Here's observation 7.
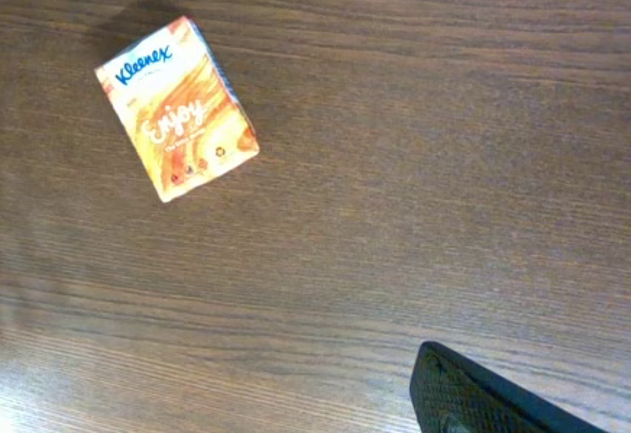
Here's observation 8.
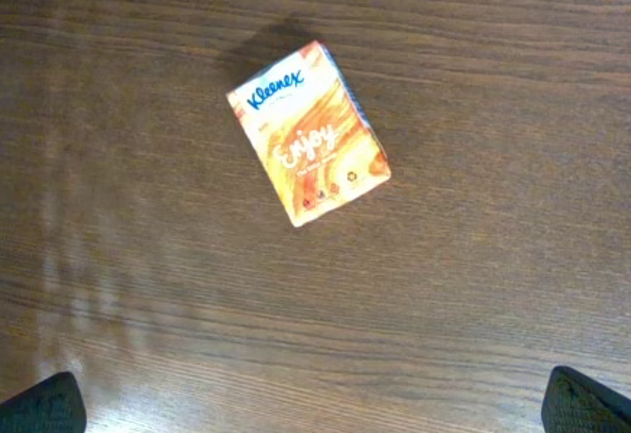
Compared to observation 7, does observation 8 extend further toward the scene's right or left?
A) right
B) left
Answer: B
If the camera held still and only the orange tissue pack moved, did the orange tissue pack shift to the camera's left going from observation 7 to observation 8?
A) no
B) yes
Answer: A
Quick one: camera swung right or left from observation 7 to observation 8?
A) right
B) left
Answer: B
